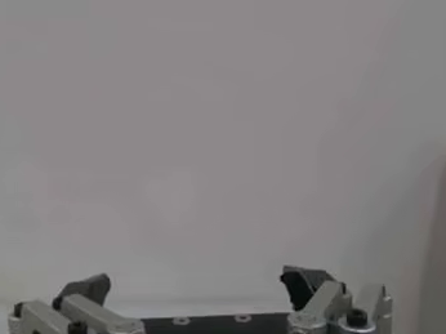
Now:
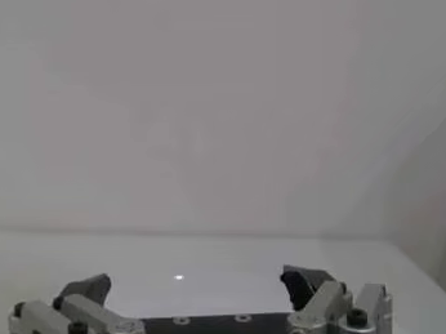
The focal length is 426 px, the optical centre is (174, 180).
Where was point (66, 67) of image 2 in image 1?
[42, 141]
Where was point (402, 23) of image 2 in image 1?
[362, 98]
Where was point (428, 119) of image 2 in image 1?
[393, 186]
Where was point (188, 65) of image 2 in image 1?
[162, 138]
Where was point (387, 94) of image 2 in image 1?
[352, 164]
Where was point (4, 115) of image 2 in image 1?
out of view
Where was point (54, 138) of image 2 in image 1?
[30, 210]
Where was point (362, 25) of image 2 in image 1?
[325, 100]
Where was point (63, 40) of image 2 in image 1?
[40, 116]
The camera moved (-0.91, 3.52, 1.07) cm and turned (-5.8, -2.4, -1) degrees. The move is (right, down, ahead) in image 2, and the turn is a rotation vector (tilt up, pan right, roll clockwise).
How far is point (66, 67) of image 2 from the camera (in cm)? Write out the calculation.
Match in image 1: (42, 141)
Lens distortion: small
With the camera's turn undone = (42, 141) rotated by (5.8, 2.4, 1) degrees = (61, 96)
Disparity in y = 96 - 67 = 29 px
Pixels from centre = 96 - 180 = -84 px
Depth = (focal length * move down - pixels from centre * move ahead) / disparity = (426 * 3.52 - (-84) * 1.07) / 29 = (1499.52 - (-89.88)) / 29 = 1589.4 / 29 = 54.8 cm
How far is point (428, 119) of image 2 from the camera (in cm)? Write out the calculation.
Match in image 1: (393, 186)
Lens distortion: small
With the camera's turn undone = (393, 186) rotated by (5.8, 2.4, 1) degrees = (417, 147)
Disparity in y = 147 - 119 = 28 px
Pixels from centre = 147 - 180 = -33 px
Depth = (focal length * move down - pixels from centre * move ahead) / disparity = (426 * 3.52 - (-33) * 1.07) / 28 = (1499.52 - (-35.31)) / 28 = 1534.83 / 28 = 54.8 cm
